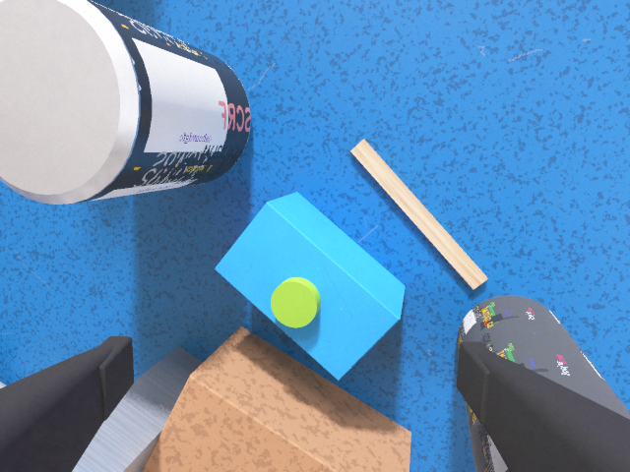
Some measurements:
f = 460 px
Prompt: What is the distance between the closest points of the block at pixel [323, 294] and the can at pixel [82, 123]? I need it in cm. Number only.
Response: 4

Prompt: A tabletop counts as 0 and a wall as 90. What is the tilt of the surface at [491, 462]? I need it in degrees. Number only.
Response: 90

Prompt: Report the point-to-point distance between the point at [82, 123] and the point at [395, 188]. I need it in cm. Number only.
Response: 15

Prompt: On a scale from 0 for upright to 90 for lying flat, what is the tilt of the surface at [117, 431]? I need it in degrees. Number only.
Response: 0

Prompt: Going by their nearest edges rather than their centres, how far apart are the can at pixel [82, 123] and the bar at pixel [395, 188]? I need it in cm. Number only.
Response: 6

